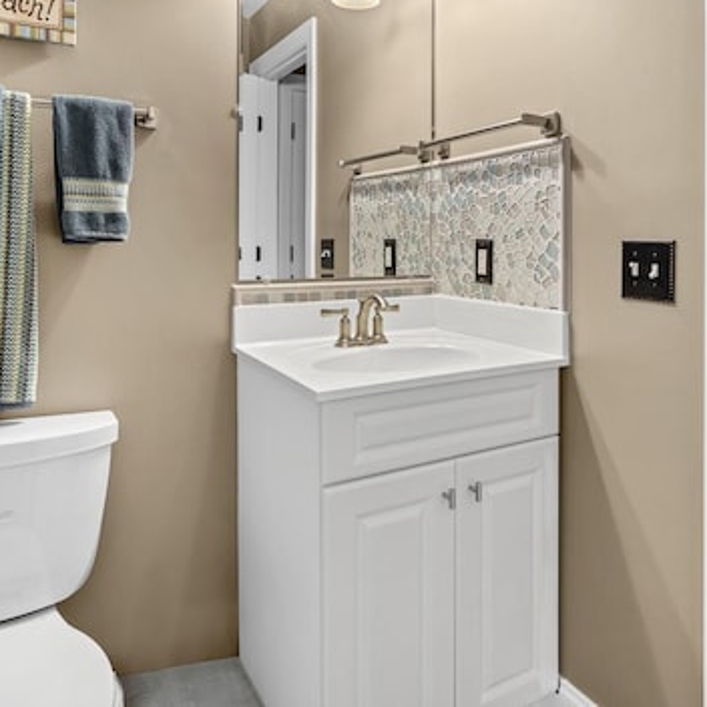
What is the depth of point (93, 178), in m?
1.55
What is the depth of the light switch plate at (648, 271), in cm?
137.1
